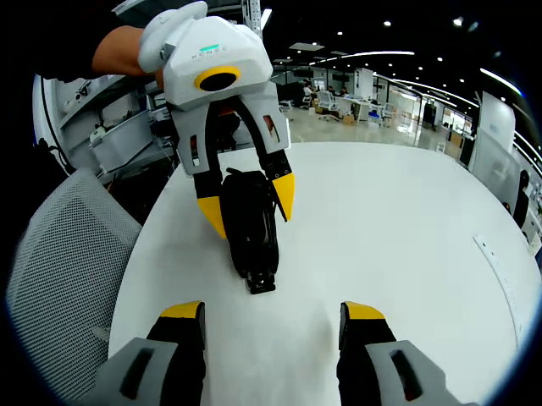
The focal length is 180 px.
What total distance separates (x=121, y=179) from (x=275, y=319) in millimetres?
1245

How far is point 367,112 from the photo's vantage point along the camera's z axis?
331.6 centimetres

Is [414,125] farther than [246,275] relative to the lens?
Yes

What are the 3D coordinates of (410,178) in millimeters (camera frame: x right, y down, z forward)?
(307, -82, 312)

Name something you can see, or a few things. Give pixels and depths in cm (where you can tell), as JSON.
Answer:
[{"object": "black tape measure", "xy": [255, 249], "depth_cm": 15.5}, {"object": "grey mesh chair", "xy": [59, 255]}, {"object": "white table", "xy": [398, 220], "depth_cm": 21.7}, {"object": "power strip", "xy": [501, 278]}]

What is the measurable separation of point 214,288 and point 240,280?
0.03m

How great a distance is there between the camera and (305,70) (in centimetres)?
413.0

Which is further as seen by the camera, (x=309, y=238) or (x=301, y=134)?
(x=301, y=134)

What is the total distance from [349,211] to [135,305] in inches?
12.01

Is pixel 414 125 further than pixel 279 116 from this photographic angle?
Yes

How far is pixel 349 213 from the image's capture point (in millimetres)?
236

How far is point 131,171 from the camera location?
0.87 metres

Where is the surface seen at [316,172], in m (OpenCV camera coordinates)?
(0.084, -0.086, 0.343)

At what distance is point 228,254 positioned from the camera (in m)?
0.20

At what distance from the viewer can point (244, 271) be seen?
0.546 feet

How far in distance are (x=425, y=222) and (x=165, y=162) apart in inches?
46.04

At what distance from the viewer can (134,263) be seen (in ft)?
0.61

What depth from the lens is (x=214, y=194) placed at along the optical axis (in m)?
0.15
